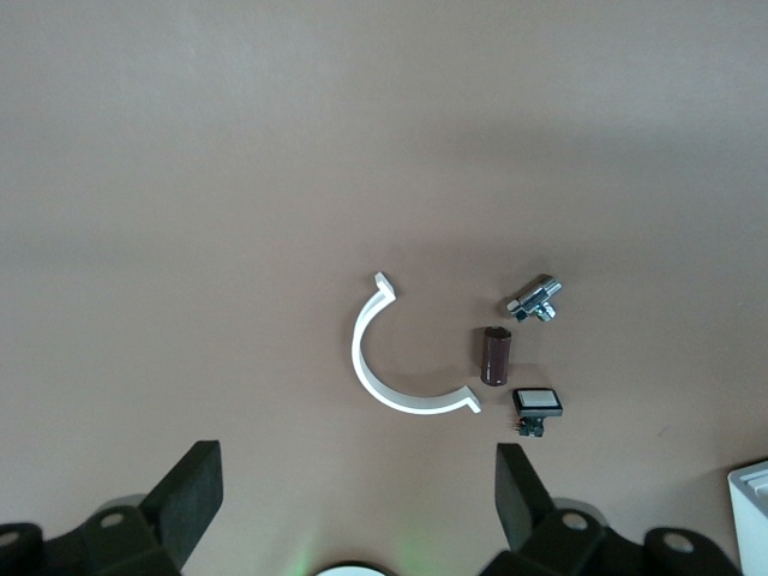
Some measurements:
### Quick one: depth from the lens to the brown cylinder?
49.9cm.

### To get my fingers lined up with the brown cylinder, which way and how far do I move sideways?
12.7cm right.

